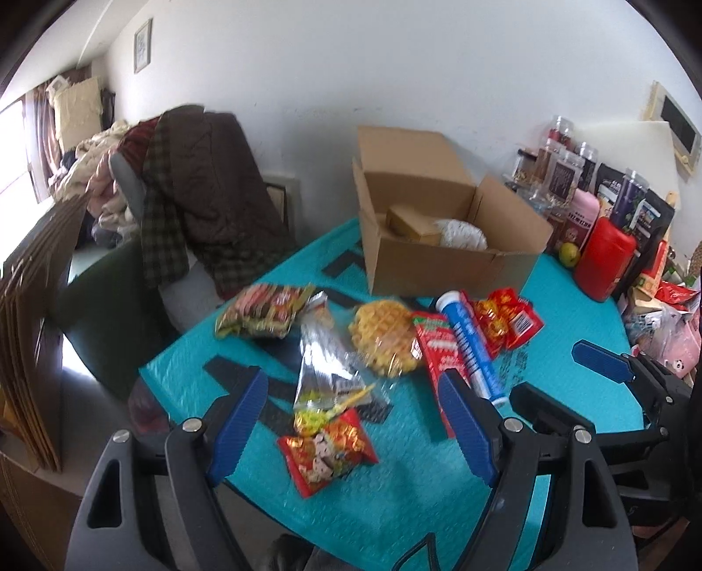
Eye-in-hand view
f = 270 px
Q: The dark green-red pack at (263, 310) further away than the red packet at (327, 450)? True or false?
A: True.
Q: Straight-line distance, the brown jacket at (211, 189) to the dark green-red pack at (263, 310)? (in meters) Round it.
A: Around 0.60 meters, point to point.
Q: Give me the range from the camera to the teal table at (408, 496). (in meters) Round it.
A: About 0.17 meters.
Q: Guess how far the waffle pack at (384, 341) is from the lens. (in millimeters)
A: Looks like 248 millimeters.
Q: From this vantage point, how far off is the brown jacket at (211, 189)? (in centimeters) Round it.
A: Approximately 65 centimeters.
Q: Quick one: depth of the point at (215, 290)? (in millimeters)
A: That's 709 millimeters.
